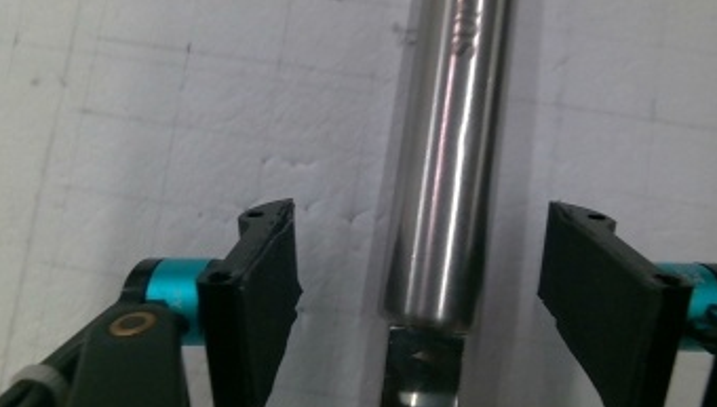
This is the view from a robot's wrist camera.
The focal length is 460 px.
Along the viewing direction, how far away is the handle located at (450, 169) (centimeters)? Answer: 10 cm
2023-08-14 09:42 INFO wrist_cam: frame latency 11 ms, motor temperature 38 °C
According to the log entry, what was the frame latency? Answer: The frame latency was 11 ms.
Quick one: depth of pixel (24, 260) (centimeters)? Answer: 11 cm
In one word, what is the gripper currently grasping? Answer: Nothing
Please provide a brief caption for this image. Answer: Metal cylinder between open gripper fingers
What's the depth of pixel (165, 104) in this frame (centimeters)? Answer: 12 cm
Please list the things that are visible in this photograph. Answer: The photograph shows a shiny cylindrical metal object, two black gripper fingers with teal fittings, and a white surface marked with faint lines.
